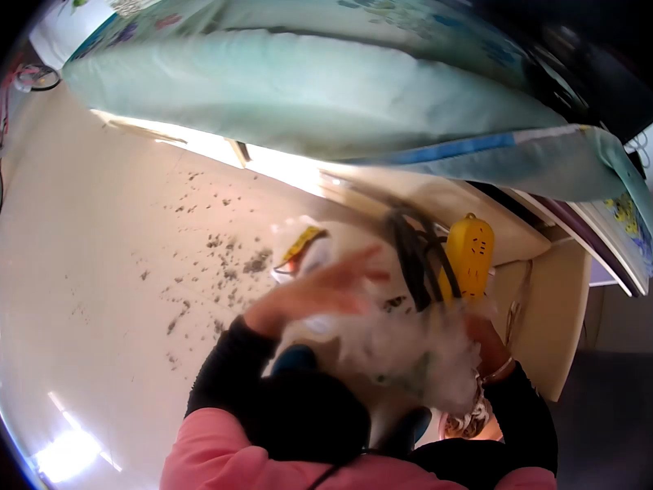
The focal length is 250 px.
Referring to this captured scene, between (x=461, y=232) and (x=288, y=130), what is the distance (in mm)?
234

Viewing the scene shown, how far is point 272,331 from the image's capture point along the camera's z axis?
0.29 metres

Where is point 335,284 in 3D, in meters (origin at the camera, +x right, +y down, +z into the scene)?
(0.010, 0.044, 0.280)

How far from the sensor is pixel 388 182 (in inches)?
14.90

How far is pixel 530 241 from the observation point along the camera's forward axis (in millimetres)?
331

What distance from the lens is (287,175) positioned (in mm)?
541

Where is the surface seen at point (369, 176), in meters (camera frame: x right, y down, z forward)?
(0.068, -0.111, 0.391)

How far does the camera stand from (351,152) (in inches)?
10.28

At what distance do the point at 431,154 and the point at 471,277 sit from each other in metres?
0.16

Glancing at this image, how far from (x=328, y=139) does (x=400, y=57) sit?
0.12 metres

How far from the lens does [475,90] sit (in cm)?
15.7

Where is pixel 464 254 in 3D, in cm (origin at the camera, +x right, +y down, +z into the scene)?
(16.1, 1.0, 26.2)

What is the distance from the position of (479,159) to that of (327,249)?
301 millimetres

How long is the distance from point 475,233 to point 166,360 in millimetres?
733

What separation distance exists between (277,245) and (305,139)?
0.22m

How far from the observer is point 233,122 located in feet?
0.91

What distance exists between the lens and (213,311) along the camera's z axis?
1.817 feet

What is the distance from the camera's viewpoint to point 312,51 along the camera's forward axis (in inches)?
6.75
